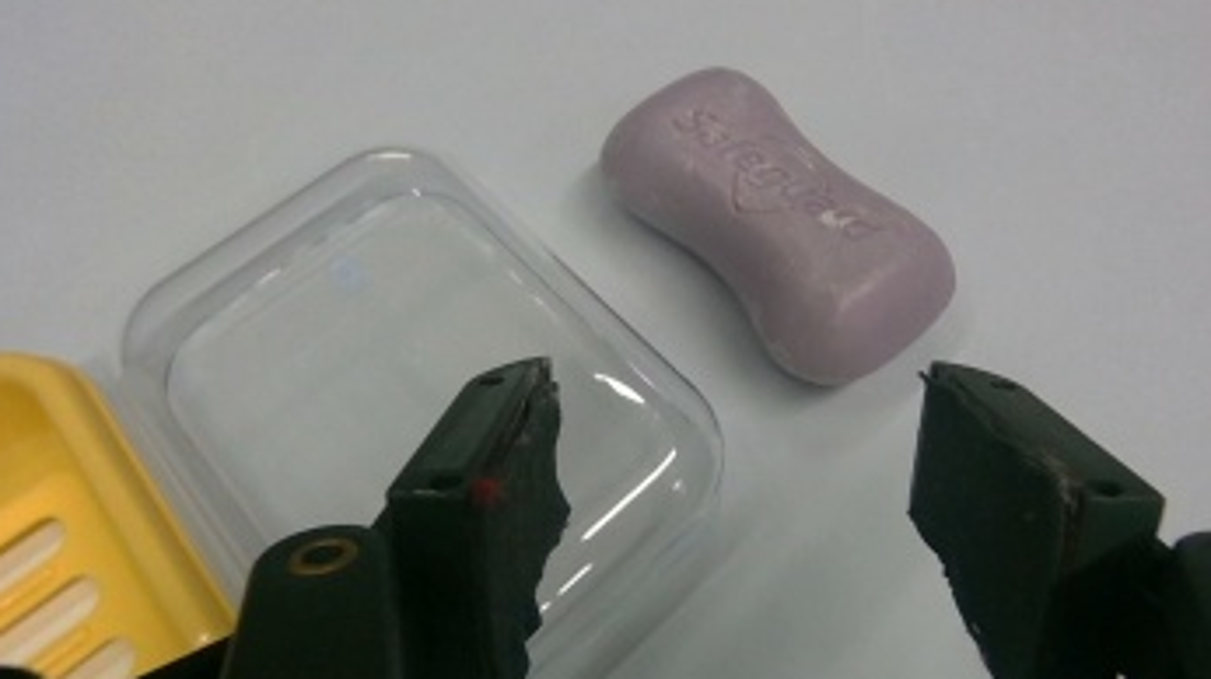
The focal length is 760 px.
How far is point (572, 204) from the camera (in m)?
0.21
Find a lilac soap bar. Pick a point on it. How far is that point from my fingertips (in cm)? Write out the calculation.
Where the fingertips would meet: at (737, 439), depth: about 11.2 cm
Lilac soap bar: at (831, 264), depth: about 16.8 cm
Ahead = object depth - fingertip depth = 16.8 - 11.2 = 5.6 cm
Right of the fingertips: about 2.6 cm
Down from the fingertips: about -3.5 cm
Distance = sqrt(ahead^2 + right^2 + down^2) = sqrt(5.6^2 + 2.6^2 + (-3.5)^2) = 7.1 cm
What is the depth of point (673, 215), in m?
0.19
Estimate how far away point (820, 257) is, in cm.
16.8
